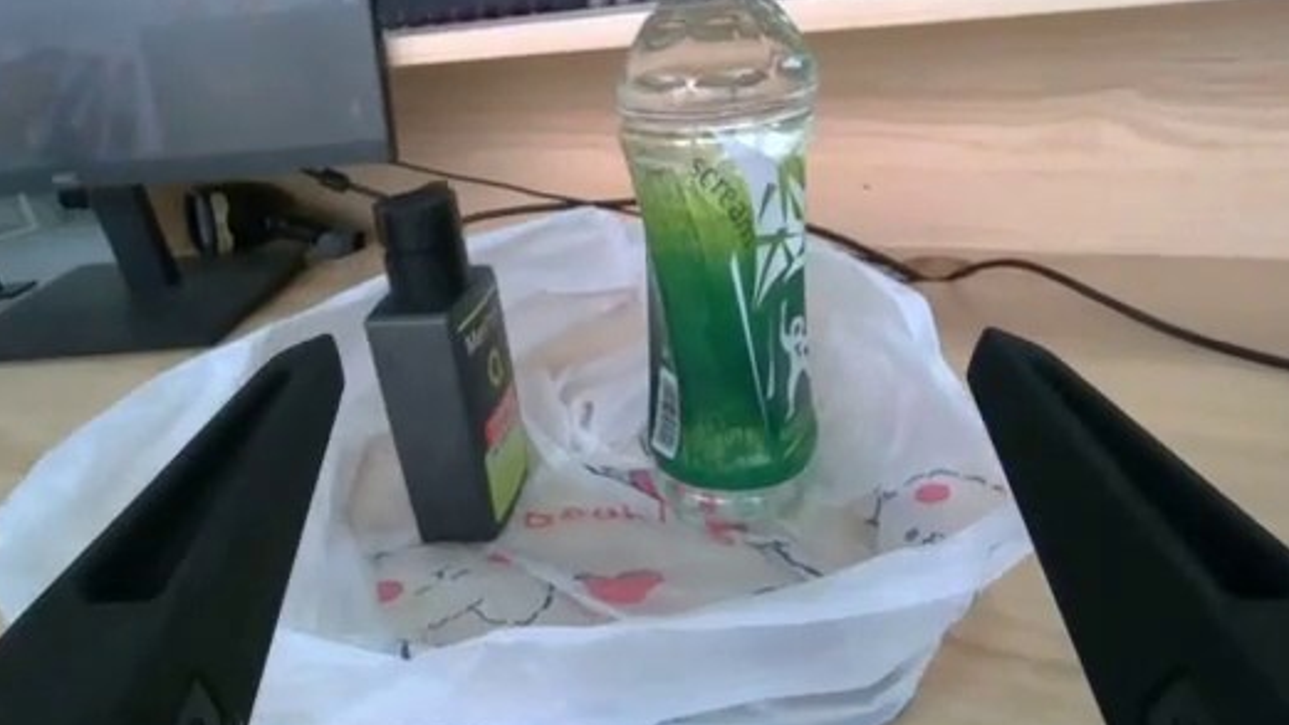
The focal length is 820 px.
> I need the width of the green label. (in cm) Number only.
5.8
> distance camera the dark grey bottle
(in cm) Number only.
30.2
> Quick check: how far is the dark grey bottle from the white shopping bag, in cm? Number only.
11.7
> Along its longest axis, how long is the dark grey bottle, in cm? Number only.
14.1
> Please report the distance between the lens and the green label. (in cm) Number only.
27.3
